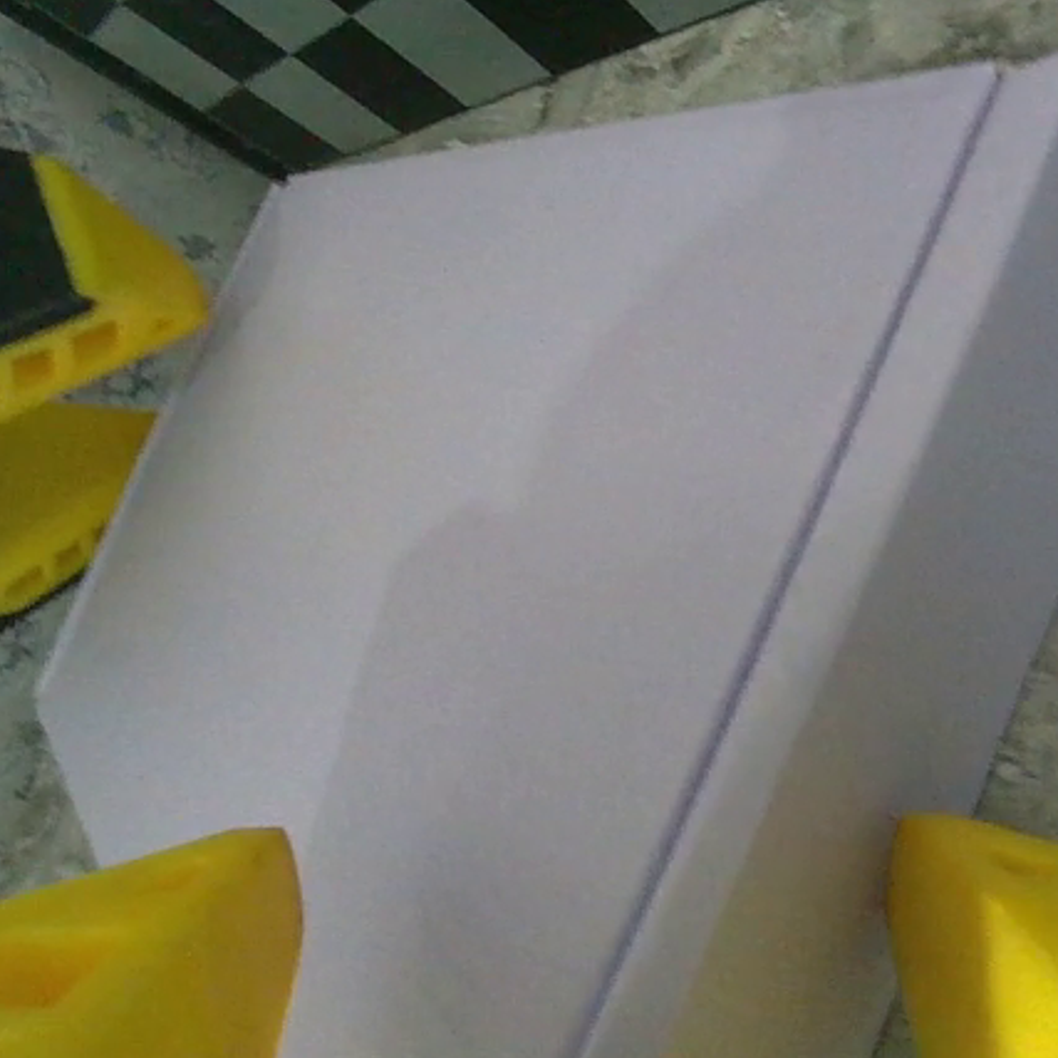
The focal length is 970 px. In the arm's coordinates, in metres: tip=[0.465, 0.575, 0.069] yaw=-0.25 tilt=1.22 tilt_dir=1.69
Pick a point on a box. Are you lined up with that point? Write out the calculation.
Box: pixel (531, 529)
Where the gripper would land, going straight down: (594, 870)
Gap right in the image ≈ -0.001 m
Gap up in the image ≈ 0.038 m
Image right, in the arm's axes = (cos(yaw), sin(yaw)) = (cos(-0.25), sin(-0.25)) = (0.969, -0.247)
Image up, in the arm's axes = (-sin(yaw), cos(yaw)) = (0.247, 0.969)
Move = gap right * image right + gap up * image up = -0.001 * (0.969, -0.247) + 0.038 * (0.247, 0.969) = (0.008, 0.037) m
New position = tip + move = (0.465, 0.575) + (0.008, 0.037) = (0.473, 0.612) m
Length of the move = sqrt(0.008^2 + 0.037^2) = 0.038 m
Lined up (within 0.02 m)? 0.038 >= 0.02, so no
